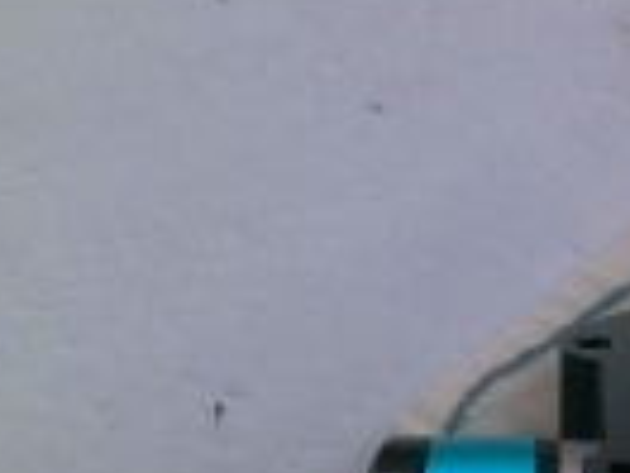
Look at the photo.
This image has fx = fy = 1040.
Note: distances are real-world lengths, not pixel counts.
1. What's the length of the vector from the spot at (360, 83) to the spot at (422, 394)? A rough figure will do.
roughly 5 centimetres
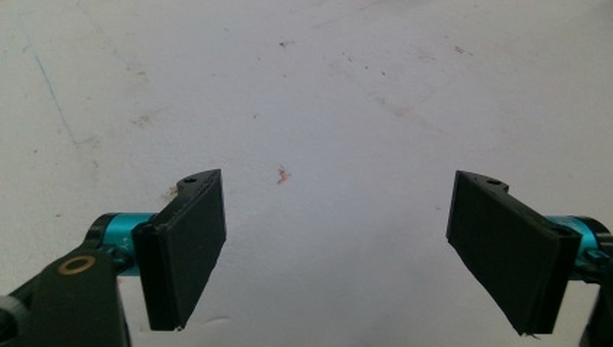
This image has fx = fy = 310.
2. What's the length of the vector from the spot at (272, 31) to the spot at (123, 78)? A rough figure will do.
roughly 13 centimetres
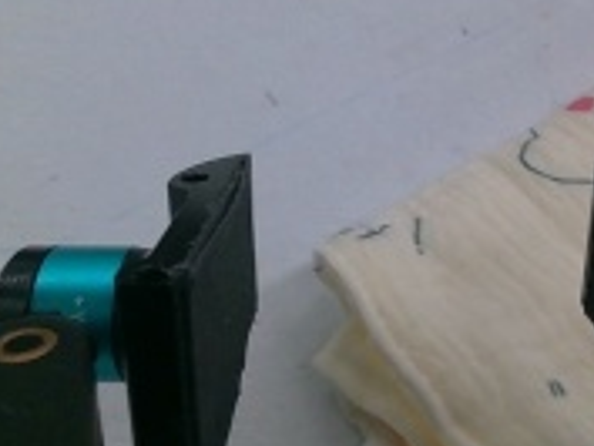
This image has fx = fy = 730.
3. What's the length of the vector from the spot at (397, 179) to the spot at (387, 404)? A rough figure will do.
roughly 7 centimetres
